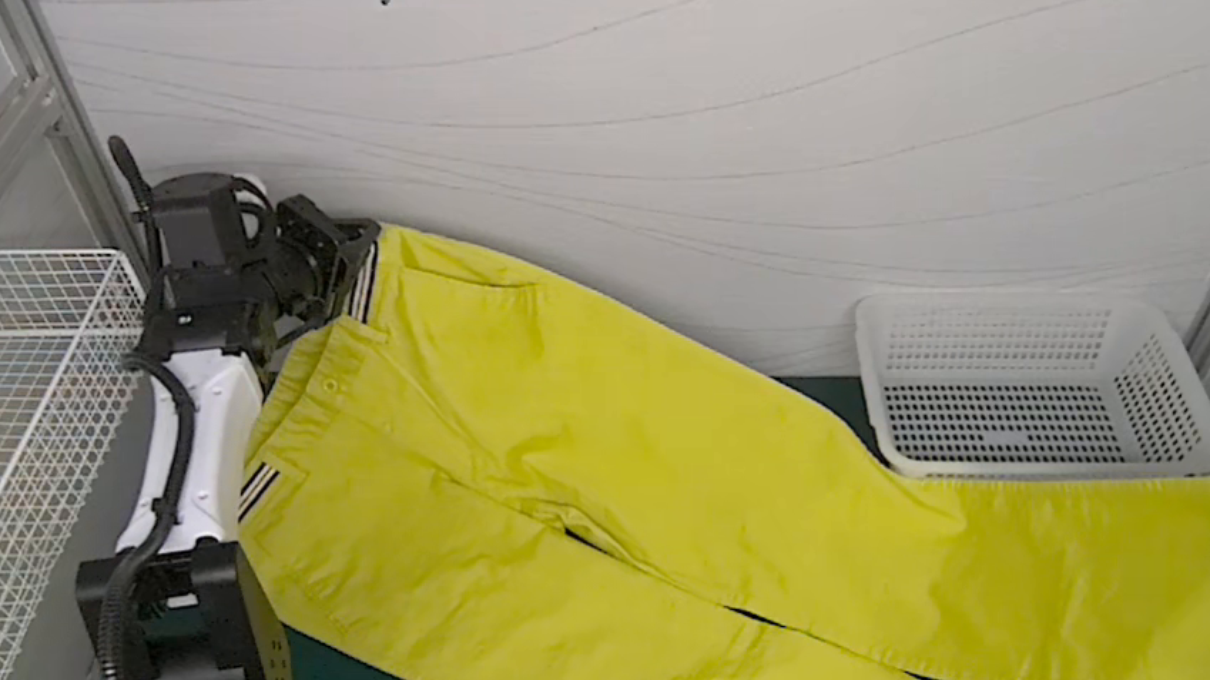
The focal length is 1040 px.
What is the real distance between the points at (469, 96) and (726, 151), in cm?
25.5
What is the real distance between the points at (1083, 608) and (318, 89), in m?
0.833
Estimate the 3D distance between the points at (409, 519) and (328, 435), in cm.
12.2
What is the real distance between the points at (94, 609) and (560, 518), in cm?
53.4
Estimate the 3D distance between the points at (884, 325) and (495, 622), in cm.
54.6
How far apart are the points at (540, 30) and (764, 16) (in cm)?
20.0
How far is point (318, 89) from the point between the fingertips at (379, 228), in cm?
15.7
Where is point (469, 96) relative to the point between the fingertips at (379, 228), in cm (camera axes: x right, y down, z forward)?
7.7, -13.4, 3.2
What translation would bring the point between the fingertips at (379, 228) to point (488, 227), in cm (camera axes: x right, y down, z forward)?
7.6, -3.9, 15.4
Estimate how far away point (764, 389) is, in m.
1.061
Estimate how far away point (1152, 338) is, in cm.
116.4
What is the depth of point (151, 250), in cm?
76.7
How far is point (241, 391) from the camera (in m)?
0.723
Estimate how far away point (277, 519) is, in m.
1.064
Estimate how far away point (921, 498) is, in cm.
104.9
